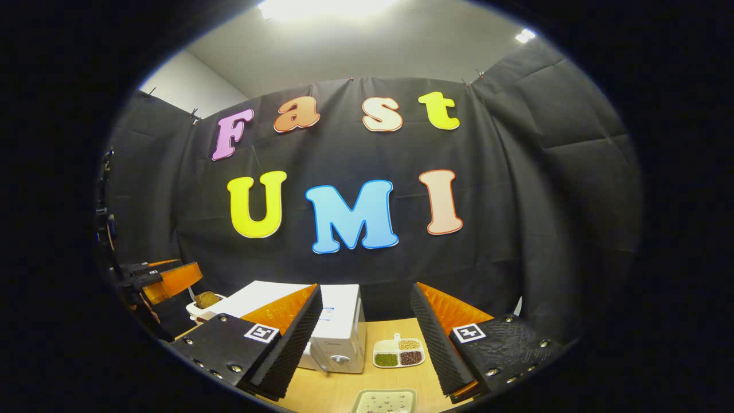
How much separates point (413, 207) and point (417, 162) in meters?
0.22

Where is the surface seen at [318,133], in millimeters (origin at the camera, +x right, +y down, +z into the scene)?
(-217, -385, 721)

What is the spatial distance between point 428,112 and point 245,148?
90.9 cm

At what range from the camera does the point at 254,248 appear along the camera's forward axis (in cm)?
68.3

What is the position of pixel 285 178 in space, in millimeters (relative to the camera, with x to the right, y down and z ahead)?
(-346, -154, 703)

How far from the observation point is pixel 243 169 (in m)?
0.69

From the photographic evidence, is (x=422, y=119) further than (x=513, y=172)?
Yes

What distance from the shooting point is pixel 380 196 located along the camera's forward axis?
72.2 centimetres

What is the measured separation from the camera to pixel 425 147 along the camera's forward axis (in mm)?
728

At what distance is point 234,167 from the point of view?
68.3cm

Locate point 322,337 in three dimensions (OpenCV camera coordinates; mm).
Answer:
(-94, 299, 284)

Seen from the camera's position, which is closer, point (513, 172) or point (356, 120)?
point (513, 172)

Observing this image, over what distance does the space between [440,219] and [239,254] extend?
3.011ft

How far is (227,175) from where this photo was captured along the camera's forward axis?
2.217 ft

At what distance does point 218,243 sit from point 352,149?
0.82 m

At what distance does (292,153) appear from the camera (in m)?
0.71

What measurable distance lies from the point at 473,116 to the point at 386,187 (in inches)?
25.15

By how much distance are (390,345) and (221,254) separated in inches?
33.91

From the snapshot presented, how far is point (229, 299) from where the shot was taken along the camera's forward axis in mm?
367

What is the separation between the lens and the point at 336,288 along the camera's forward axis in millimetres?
519
